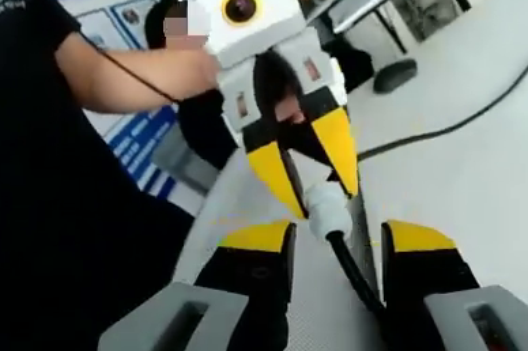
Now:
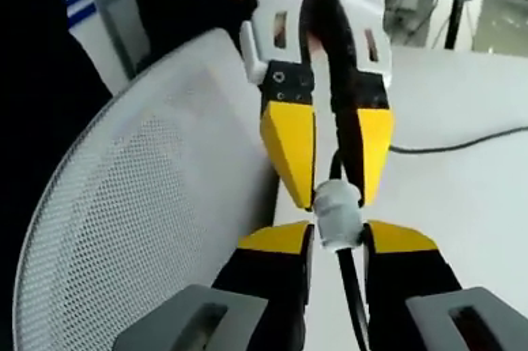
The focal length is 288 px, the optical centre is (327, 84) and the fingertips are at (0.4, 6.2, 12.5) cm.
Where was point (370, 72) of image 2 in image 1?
[315, 90]
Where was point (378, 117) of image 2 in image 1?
[330, 119]
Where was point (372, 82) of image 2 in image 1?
[318, 96]
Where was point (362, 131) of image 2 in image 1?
[320, 138]
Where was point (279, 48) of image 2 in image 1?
[245, 116]
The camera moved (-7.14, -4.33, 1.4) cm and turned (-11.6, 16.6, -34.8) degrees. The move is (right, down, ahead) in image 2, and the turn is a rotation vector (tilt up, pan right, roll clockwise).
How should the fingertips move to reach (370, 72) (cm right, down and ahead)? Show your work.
Match in image 1: (315, 90)
Lens distortion: small
With the camera's turn undone = (315, 90) rotated by (11.6, -16.6, 34.8) degrees = (249, -2)
Shift in x = 249 − 370 = -121 px
Pixels from centre = 249 − 327 = -78 px
Depth = (focal length × move right − pixels from centre × move ahead) / shift = (288 × (-7.14) − (-78) × 1.4) / (-121) = (-2056.32 − (-109.2)) / (-121) = -1947.12 / (-121) = 16.1 cm
Right of the camera = (x − centre x) × depth / focal length = (370 − 327) × 16.1 / 288 = 2.4 cm
Down from the camera = (y − centre y) × depth / focal length = (72 − 84) × 16.1 / 288 = -0.7 cm
Offset = (right, down, depth) − fingertips = (2.4, -0.7, 16.1) − (0.4, 6.2, 12.5) = (2.0, -6.9, 3.6) cm
If I closed now, would that point be between the fingertips? no
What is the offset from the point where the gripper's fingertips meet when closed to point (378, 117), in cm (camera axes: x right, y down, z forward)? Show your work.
Match in image 1: (330, 119)
Lens distortion: small
With the camera's turn undone = (330, 119) rotated by (11.6, -16.6, 34.8) degrees = (245, 34)
Shift in x = 245 − 378 = -133 px
Pixels from centre = 245 − 327 = -82 px
Depth = (focal length × move right − pixels from centre × move ahead) / shift = (288 × (-7.14) − (-82) × 1.4) / (-133) = (-2056.32 − (-114.8)) / (-133) = -1941.52 / (-133) = 14.6 cm
Right of the camera = (x − centre x) × depth / focal length = (378 − 327) × 14.6 / 288 = 2.6 cm
Down from the camera = (y − centre y) × depth / focal length = (117 − 84) × 14.6 / 288 = 1.7 cm
Offset = (right, down, depth) − fingertips = (2.6, 1.7, 14.6) − (0.4, 6.2, 12.5) = (2.2, -4.5, 2.1) cm
If I closed now, would that point be between the fingertips? no
